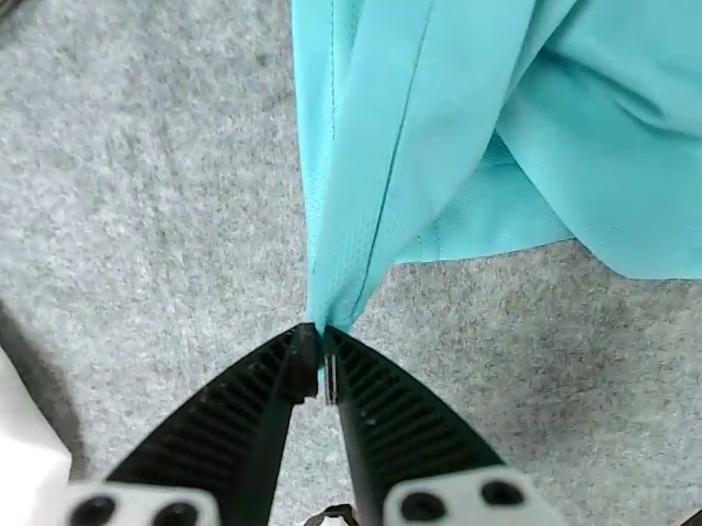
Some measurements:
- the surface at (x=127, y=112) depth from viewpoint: 18.1 cm
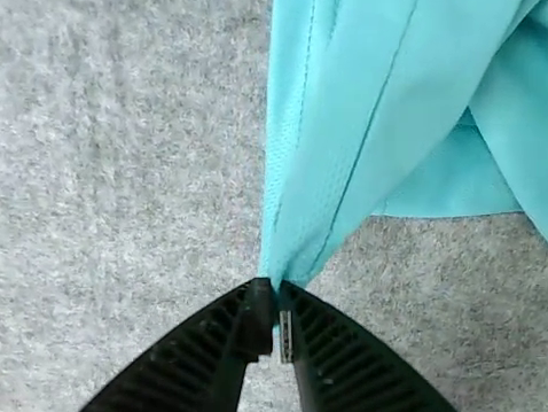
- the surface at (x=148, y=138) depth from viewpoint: 19.9 cm
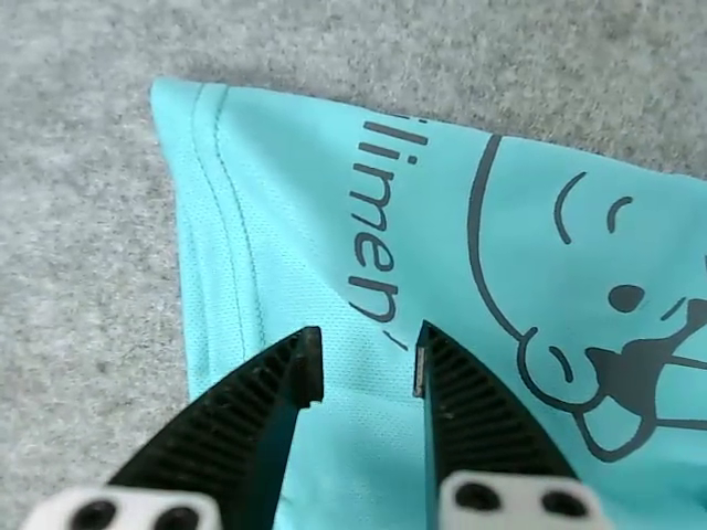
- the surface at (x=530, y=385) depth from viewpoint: 14.7 cm
